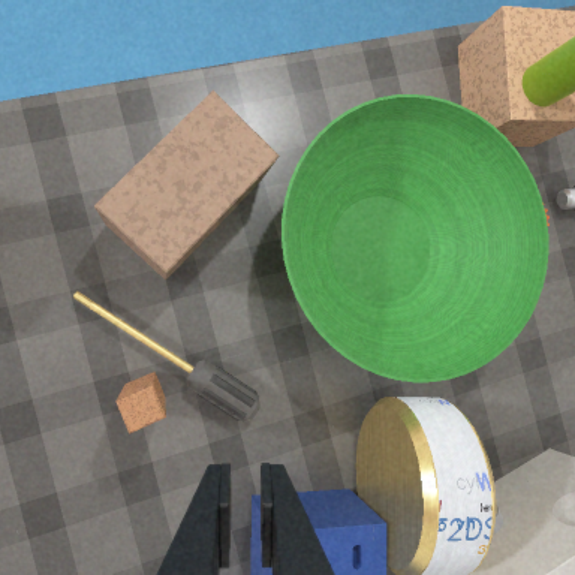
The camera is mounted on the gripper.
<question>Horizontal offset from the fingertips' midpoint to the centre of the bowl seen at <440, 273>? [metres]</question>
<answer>About 0.136 m.</answer>
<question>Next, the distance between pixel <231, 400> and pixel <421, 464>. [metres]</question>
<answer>About 0.099 m.</answer>
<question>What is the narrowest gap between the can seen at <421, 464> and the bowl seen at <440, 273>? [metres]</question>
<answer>About 0.010 m.</answer>
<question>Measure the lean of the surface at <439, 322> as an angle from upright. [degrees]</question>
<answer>About 46 degrees.</answer>
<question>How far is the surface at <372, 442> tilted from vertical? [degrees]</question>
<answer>About 0 degrees.</answer>
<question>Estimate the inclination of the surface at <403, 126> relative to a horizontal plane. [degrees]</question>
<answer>About 54 degrees.</answer>
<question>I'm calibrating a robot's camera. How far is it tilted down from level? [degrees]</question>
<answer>About 76 degrees.</answer>
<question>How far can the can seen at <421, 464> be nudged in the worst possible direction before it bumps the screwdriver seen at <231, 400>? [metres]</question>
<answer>About 0.060 m.</answer>
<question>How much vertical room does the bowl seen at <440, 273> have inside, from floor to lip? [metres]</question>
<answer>About 0.048 m.</answer>
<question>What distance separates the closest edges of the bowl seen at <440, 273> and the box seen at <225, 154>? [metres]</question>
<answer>About 0.010 m.</answer>
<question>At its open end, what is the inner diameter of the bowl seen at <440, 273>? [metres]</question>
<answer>About 0.143 m.</answer>
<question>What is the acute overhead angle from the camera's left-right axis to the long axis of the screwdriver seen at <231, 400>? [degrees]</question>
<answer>About 34 degrees.</answer>
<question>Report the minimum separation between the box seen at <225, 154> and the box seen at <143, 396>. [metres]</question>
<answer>About 0.050 m.</answer>
